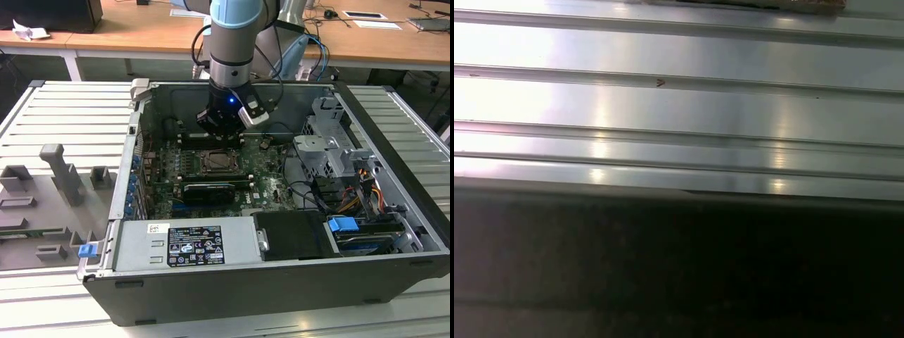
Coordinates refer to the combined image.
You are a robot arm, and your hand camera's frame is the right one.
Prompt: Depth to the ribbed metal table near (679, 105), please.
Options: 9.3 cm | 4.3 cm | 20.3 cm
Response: 20.3 cm

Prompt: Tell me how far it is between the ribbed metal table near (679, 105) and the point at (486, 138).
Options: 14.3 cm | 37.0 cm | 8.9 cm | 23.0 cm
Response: 14.3 cm

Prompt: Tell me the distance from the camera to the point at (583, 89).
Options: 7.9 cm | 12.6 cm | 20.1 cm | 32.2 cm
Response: 20.1 cm

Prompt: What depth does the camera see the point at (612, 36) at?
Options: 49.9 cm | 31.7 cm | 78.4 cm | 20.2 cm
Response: 20.2 cm

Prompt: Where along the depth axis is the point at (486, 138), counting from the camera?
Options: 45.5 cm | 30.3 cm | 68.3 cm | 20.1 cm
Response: 20.1 cm

